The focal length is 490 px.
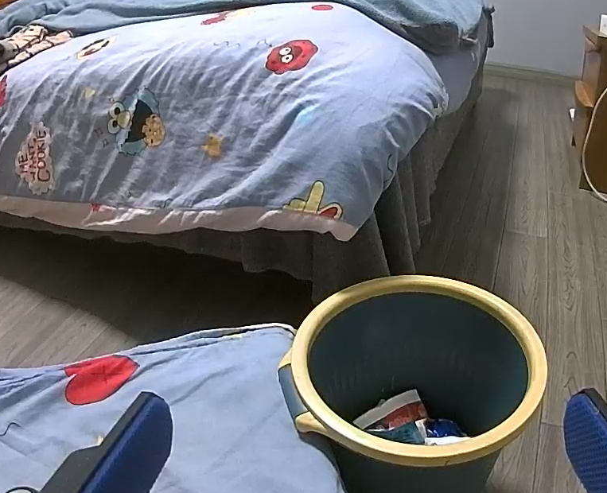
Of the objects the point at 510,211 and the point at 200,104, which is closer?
the point at 200,104

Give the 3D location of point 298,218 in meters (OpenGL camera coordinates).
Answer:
(-0.006, 0.033, -0.580)

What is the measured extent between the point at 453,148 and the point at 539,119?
649 mm

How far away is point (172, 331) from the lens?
3.056 ft

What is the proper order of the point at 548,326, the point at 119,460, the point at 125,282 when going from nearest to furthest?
the point at 119,460
the point at 548,326
the point at 125,282

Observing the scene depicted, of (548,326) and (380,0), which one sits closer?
(380,0)

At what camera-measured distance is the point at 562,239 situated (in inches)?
43.97

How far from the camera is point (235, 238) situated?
31.15 inches

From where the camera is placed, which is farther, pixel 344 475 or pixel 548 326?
pixel 548 326

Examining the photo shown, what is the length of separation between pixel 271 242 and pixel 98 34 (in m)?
0.74

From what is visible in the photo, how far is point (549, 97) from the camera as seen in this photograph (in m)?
2.33

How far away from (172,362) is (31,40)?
120.1 centimetres

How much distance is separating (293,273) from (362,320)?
0.789ft

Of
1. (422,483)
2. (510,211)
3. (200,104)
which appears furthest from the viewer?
(510,211)

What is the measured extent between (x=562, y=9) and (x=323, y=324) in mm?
2884

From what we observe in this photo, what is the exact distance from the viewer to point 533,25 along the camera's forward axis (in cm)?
256.4

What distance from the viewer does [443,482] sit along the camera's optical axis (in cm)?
42.1

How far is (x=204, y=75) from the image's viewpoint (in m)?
0.74

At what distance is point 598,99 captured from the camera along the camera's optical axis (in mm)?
1211

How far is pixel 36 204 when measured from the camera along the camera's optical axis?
39.10 inches

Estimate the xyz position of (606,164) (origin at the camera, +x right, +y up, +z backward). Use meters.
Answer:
(0.919, 0.262, -1.278)

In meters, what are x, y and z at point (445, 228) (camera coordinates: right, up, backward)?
(0.356, 0.047, -1.201)

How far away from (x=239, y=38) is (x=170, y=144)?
0.674 ft
